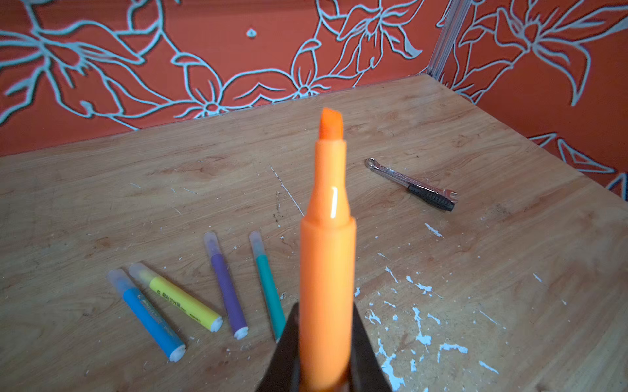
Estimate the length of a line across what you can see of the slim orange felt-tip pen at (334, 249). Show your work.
True span ≈ 1.4 cm
Opposite edges: (300, 249), (354, 250)
Span in pixels = sqrt((354 - 300)^2 + (250 - 249)^2) = 54 px
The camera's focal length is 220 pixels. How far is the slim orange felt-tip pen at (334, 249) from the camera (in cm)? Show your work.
Distance = focal length * true span / span in pixels = 220 * 1.4 / 54 = 5.7 cm
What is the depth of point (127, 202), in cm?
34.1
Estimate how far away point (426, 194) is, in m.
0.36
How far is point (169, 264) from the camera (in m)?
0.29
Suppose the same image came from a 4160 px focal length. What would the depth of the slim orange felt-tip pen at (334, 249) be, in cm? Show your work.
Distance = focal length * true span / span in pixels = 4160 * 1.4 / 54 = 107.9 cm
